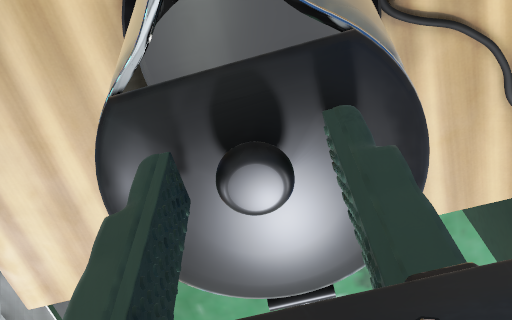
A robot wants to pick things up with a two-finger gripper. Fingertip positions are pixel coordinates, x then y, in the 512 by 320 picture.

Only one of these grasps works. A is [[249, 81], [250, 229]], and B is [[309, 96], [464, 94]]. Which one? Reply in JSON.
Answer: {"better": "A", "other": "misses"}

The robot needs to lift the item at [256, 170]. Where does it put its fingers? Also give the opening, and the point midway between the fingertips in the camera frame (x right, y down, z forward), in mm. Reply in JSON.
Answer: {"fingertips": [[184, 162], [328, 160]], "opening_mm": 47, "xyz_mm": [0, 0, 157]}

